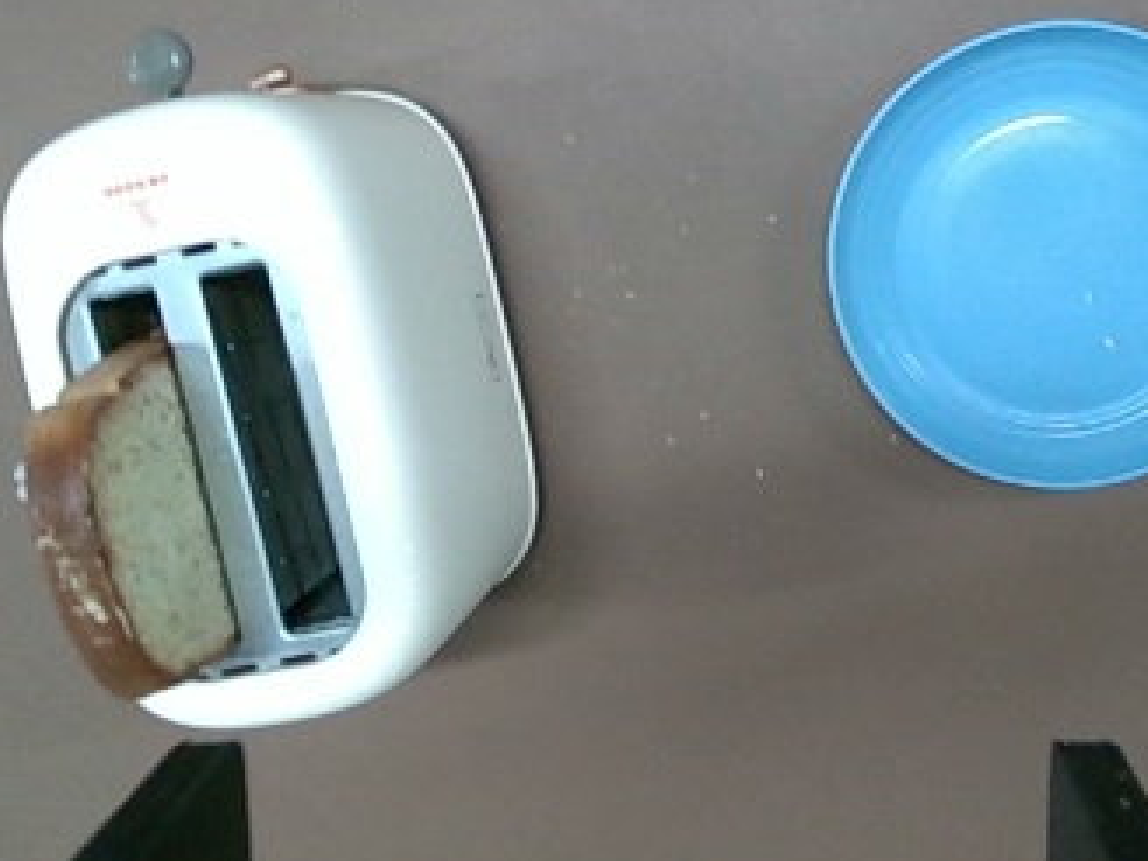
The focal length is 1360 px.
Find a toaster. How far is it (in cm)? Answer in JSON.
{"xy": [295, 232], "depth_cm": 45.9}
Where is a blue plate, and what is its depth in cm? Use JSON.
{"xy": [1065, 225], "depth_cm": 58.9}
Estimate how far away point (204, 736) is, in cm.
65.1
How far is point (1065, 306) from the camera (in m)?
0.592
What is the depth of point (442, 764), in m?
0.643
